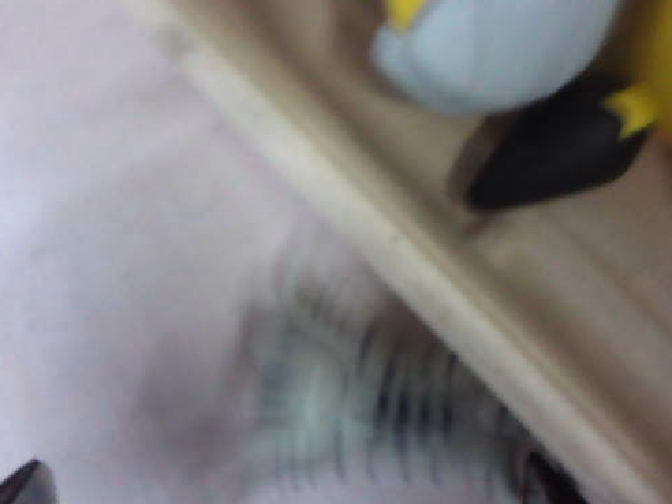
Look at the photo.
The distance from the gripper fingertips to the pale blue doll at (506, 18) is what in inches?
3 inches
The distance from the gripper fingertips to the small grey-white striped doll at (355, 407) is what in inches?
1 inch
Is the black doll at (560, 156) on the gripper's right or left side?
right
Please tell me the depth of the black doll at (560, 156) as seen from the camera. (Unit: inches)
4 inches
